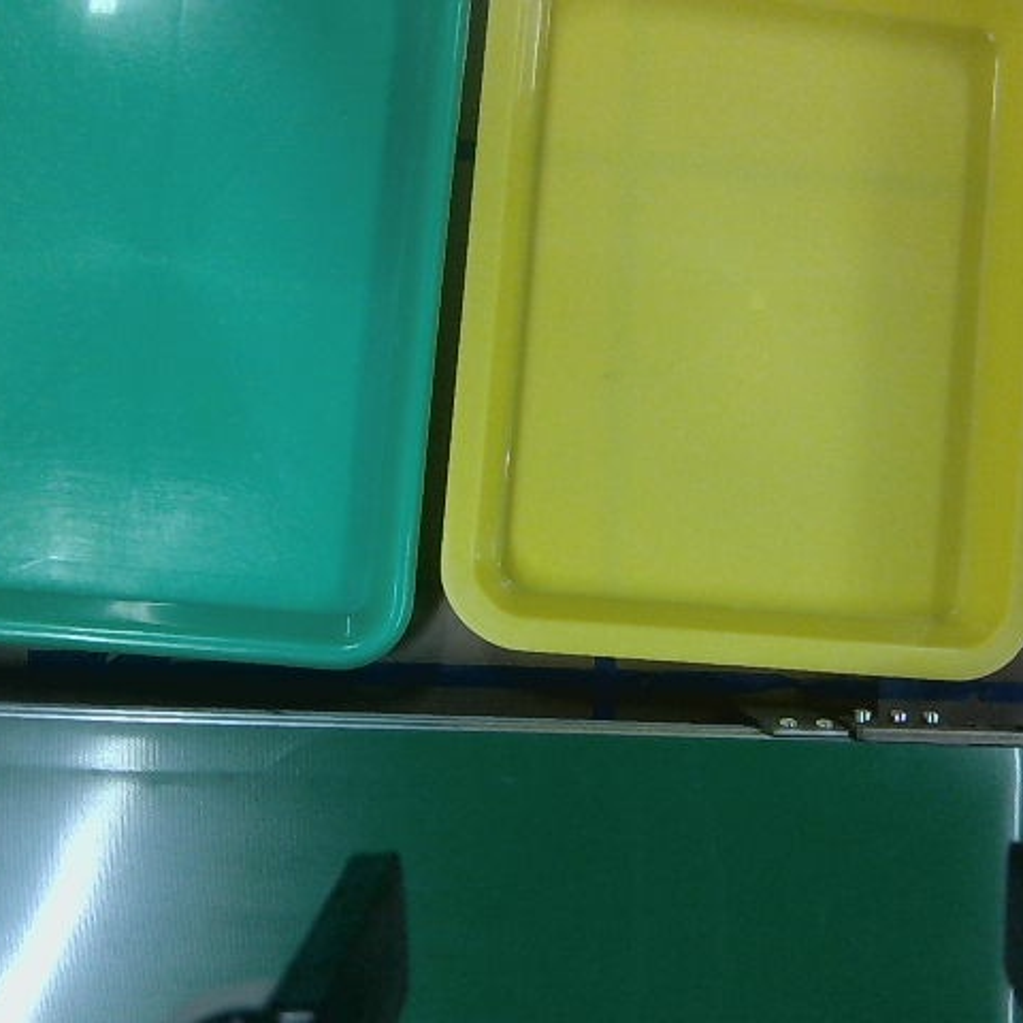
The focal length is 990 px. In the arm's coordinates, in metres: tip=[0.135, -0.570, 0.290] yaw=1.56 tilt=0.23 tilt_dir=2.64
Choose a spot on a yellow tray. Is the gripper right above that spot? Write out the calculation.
Yellow tray: pixel (759, 342)
Going straight down, the gripper lands at: (586, 697)
Offset right in the picture ≈ 0.082 m
Offset up in the picture ≈ 0.160 m
Picture right, in the arm's axes = (cos(yaw), sin(yaw)) = (cos(1.56), sin(1.56)) = (0.011, 1.000)
Picture up, in the arm's axes = (-sin(yaw), cos(yaw)) = (-1.000, 0.011)
Move = offset right × picture right + offset up × picture up = 0.082 × (0.011, 1.000) + 0.160 × (-1.000, 0.011) = (-0.159, 0.084) m
New position = tip + move = (0.135, -0.570) + (-0.159, 0.084) = (-0.024, -0.486) m
Distance to move = √((-0.159)² + 0.084²) = 0.180 m
Lined up (within 0.02 m)? 0.180 ≥ 0.02, so no
